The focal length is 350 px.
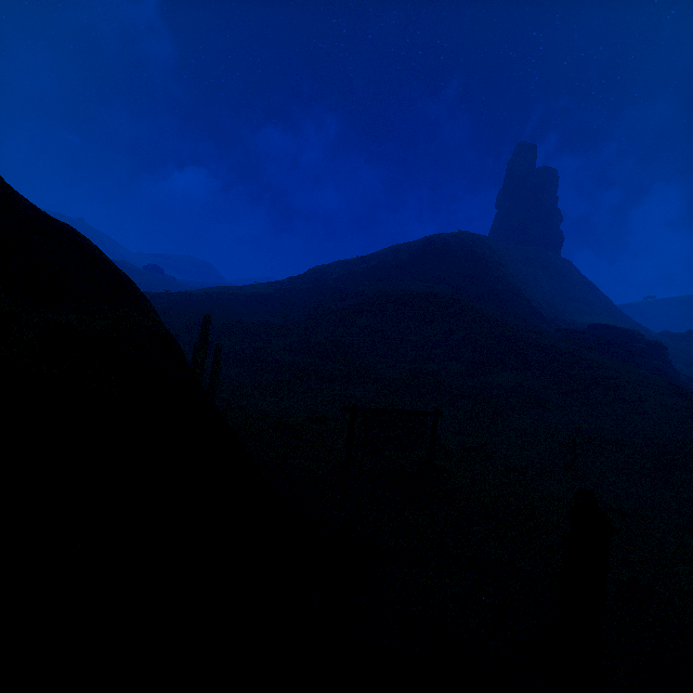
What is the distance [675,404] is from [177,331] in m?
40.4

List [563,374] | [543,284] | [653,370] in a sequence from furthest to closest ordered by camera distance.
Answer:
[543,284] → [653,370] → [563,374]

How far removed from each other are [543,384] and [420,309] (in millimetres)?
13418

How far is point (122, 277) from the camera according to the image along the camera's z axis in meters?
9.73

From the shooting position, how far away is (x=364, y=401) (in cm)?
2277

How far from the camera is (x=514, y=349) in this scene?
29750mm

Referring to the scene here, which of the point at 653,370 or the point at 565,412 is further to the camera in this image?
the point at 653,370

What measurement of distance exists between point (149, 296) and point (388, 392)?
37.7m

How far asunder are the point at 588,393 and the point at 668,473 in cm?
966

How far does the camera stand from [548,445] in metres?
17.8

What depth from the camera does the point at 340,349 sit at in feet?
99.9

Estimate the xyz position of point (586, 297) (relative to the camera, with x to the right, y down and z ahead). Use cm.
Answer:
(5092, -1046, 7356)

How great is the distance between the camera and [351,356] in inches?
1175

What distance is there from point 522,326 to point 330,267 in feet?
107

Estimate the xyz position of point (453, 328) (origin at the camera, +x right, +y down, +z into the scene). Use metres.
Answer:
(10.30, -1.73, 33.47)

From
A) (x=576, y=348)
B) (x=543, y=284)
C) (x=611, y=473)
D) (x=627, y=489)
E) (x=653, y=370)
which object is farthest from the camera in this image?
(x=543, y=284)

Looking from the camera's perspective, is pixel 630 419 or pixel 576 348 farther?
pixel 576 348

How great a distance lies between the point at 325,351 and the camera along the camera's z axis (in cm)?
2998

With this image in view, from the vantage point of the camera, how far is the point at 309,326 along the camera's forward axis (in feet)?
117

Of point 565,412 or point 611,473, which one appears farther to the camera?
point 565,412

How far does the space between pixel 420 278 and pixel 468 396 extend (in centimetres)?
2540

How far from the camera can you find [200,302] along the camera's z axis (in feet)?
144

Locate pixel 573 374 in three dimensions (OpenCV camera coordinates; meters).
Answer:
(17.37, 2.11, 26.53)
